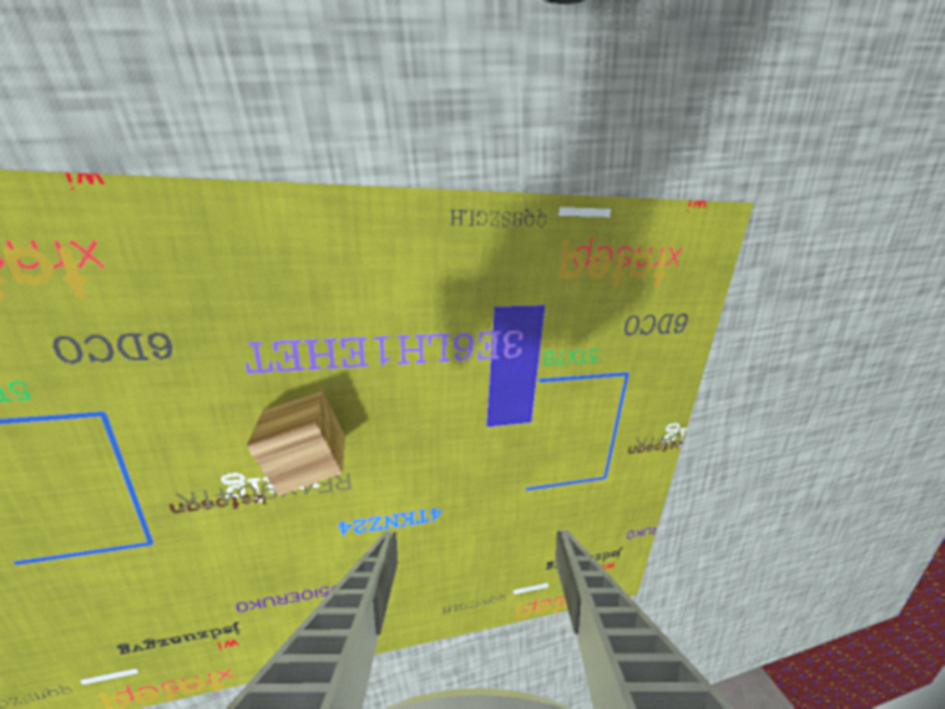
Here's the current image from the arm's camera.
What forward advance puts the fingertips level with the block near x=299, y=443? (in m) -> 0.056 metres
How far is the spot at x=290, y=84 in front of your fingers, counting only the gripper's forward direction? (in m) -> 0.069 metres
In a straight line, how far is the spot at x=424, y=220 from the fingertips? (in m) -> 0.166 metres
